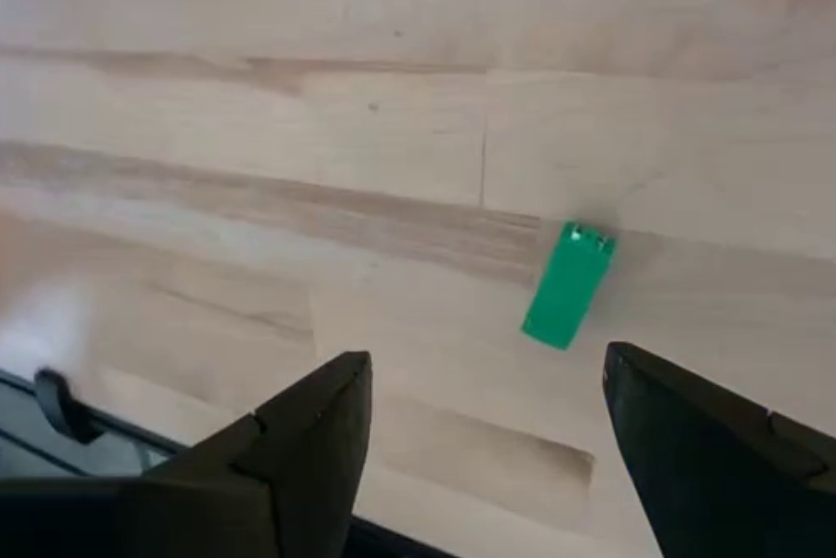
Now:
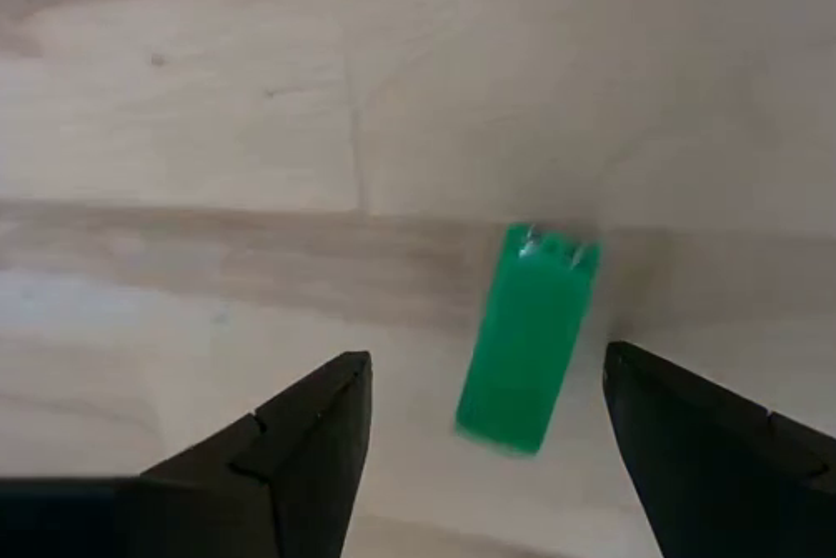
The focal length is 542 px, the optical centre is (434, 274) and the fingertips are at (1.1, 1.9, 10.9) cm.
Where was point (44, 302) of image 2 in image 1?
[257, 244]
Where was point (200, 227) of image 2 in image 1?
[374, 205]
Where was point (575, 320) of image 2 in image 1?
[597, 279]
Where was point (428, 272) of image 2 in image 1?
[514, 245]
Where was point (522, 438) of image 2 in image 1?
[557, 338]
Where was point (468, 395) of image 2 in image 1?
[529, 318]
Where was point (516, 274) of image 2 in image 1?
[566, 250]
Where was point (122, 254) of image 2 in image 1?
[319, 217]
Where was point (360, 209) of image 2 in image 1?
[479, 205]
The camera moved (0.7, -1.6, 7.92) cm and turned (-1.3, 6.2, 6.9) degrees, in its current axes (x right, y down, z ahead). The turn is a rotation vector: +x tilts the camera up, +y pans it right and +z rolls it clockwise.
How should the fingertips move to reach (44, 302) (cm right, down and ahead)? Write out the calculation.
In image 1: (257, 244)
Lens distortion: small
Without the rotation = (257, 244) rotated by (1.3, -6.2, -6.9) degrees = (186, 256)
Disparity in x = 186 − 44 = 142 px
Pixels from centre = 186 − 434 = -248 px
Depth = (focal length × move right − pixels from centre × move ahead) / disparity = (542 × 0.7 − (-248) × 7.92) / 142 = (379.4 − (-1964.16)) / 142 = 2343.56 / 142 = 16.5 cm
Right of the camera ≈ -12.1 cm
Down from the camera ≈ 0.9 cm
From the fingertips = (right, down, depth) − fingertips = (-12.1, 0.9, 16.5) − (1.1, 1.9, 10.9) = (-13.2, -1.0, 5.6) cm
Between the fingers? no
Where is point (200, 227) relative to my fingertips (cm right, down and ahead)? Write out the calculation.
In image 1: (374, 205)
Lens distortion: small
Without the rotation = (374, 205) rotated by (1.3, -6.2, -6.9) degrees = (305, 203)
Disparity in x = 305 − 200 = 105 px
Pixels from centre = 305 − 434 = -129 px
Depth = (focal length × move right − pixels from centre × move ahead) / disparity = (542 × 0.7 − (-129) × 7.92) / 105 = (379.4 − (-1021.68)) / 105 = 1401.08 / 105 = 13.3 cm
Right of the camera = (x − centre x) × depth / focal length = (200 − 434) × 13.3 / 542 = -5.7 cm
Down from the camera = (y − centre y) × depth / focal length = (227 − 274) × 13.3 / 542 = -1.2 cm
From the fingertips = (right, down, depth) − fingertips = (-5.7, -1.2, 13.3) − (1.1, 1.9, 10.9) = (-6.8, -3.1, 2.4) cm
Between the fingers? no
